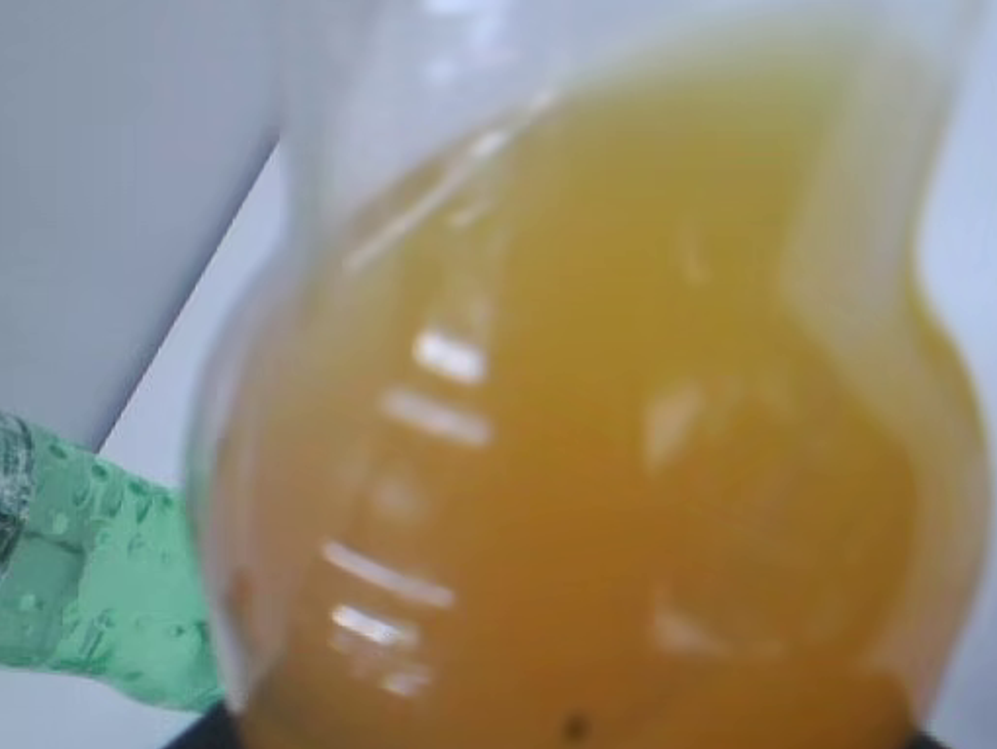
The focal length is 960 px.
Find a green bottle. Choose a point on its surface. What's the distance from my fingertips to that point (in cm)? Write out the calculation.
Where the fingertips would meet: at (552, 701), depth ≈ 12.0 cm
Green bottle: at (49, 562), depth ≈ 22.1 cm
Ahead = object depth − fingertip depth = 22.1 − 12.0 = 10.1 cm
Right of the fingertips ≈ -11.3 cm
Down from the fingertips ≈ -0.5 cm
Distance = √(ahead² + right² + down²) = √(10.1² + (-11.3)² + (-0.5)²) = 15.2 cm
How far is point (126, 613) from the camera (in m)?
0.242
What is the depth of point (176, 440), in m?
0.345
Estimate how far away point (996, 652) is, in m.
0.187
